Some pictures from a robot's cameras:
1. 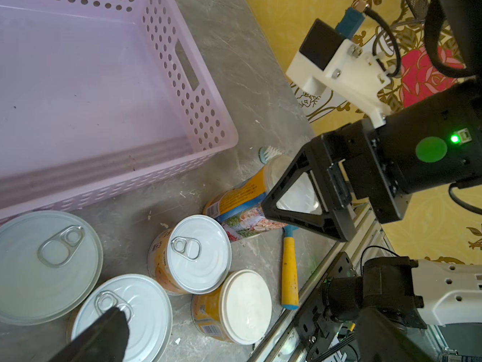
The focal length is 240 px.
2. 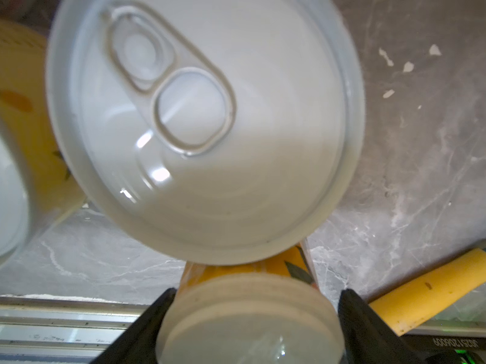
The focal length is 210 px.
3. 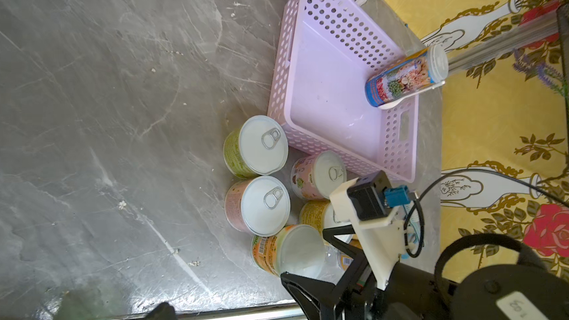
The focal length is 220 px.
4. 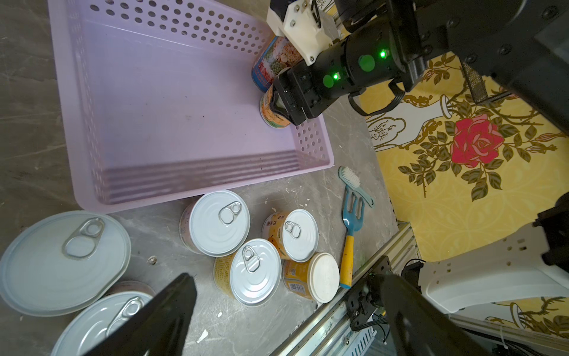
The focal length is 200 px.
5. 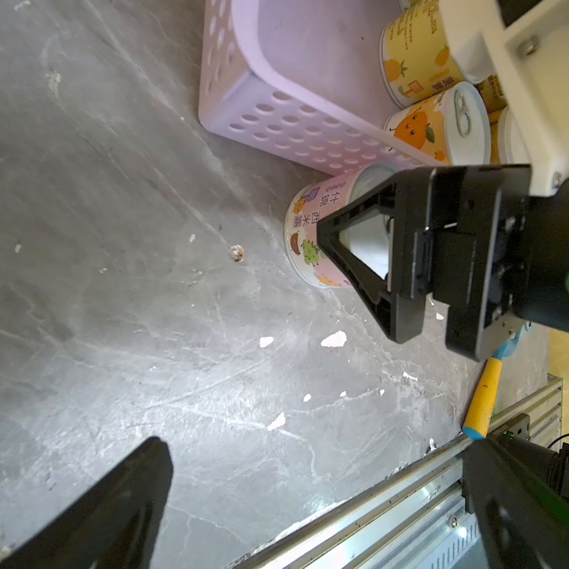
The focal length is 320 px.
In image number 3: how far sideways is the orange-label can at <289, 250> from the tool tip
Right 0.6 inches
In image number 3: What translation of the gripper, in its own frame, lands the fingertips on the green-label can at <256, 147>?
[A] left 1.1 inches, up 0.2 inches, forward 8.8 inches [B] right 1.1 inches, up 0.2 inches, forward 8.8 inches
A
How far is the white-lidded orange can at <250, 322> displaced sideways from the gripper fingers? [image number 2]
Left 0.1 inches
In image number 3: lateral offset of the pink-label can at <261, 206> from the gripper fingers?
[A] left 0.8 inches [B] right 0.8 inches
A
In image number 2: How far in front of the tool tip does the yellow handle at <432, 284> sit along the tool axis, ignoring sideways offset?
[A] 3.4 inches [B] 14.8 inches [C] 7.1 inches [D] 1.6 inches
D
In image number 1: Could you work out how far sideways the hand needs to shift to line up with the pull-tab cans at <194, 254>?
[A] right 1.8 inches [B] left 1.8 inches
B
